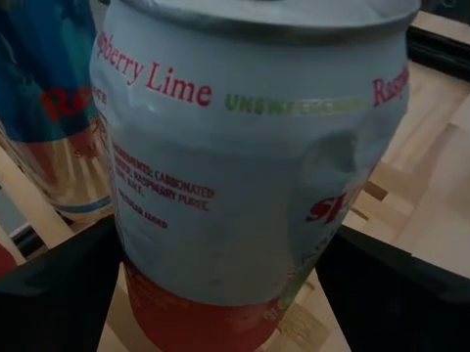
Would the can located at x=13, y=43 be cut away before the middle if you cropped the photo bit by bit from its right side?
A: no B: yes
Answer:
A: no
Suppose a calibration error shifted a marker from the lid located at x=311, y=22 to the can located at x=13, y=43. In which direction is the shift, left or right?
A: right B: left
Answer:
B: left
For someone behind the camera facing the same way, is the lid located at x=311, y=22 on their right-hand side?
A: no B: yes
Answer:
B: yes
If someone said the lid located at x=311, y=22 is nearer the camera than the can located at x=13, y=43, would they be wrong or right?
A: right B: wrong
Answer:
A: right
